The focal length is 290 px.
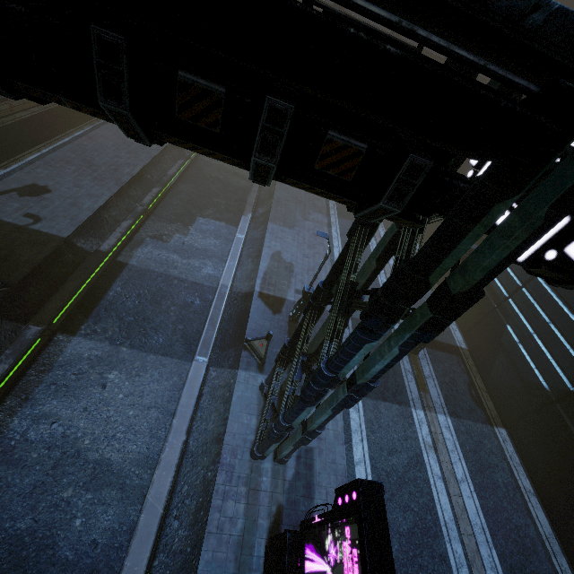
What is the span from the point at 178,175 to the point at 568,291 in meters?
26.8

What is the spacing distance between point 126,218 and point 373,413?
1777cm

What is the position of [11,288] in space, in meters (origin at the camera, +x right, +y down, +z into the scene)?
(-11.57, 0.06, 12.04)

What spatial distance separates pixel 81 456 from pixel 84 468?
0.42 metres

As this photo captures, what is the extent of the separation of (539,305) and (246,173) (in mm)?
25307

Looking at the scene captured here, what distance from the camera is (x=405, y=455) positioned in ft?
41.4

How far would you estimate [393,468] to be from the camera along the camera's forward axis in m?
12.0

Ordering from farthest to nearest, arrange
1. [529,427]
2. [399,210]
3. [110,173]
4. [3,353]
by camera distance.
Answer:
[110,173] → [529,427] → [3,353] → [399,210]

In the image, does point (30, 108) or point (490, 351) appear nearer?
point (490, 351)

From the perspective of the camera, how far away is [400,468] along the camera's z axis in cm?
1212

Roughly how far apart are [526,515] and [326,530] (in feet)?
40.6

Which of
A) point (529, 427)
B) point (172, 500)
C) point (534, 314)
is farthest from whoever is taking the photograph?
point (534, 314)

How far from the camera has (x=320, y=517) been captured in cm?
643

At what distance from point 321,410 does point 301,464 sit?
15.6ft

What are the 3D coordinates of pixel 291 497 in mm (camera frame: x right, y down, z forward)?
(175, 7443, 10156)

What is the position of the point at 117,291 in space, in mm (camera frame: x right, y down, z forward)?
(-8781, 209, 14828)

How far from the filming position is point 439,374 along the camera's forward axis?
16.6m

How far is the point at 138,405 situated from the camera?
37.9 feet

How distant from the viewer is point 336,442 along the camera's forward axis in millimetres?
12000

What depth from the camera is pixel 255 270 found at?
1820 cm

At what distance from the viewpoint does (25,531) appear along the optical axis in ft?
27.5

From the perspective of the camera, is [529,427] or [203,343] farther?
[529,427]

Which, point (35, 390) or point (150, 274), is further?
point (150, 274)
